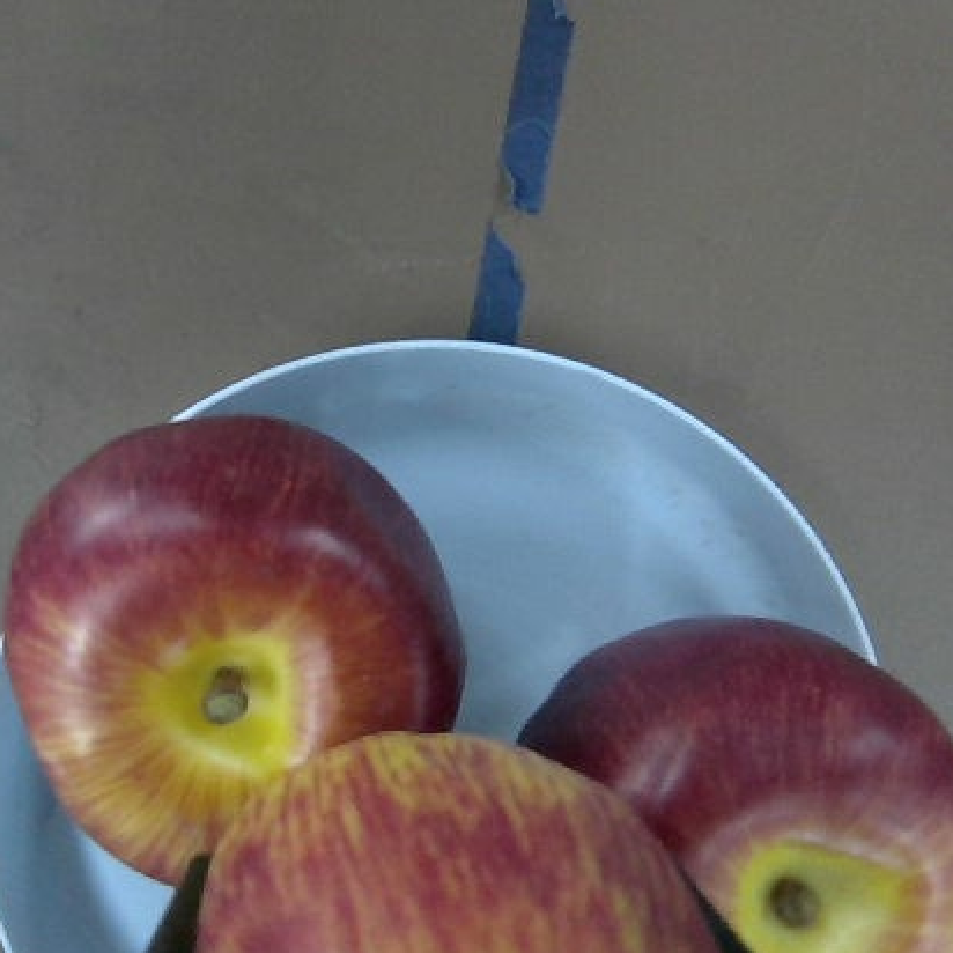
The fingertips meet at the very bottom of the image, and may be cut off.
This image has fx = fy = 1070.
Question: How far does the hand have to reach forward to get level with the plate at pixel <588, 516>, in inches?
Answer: 2.5 inches

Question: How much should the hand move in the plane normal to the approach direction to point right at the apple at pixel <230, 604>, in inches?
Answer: 1.2 inches to the left / 1.8 inches up

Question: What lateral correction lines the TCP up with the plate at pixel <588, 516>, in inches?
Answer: 1.4 inches to the right

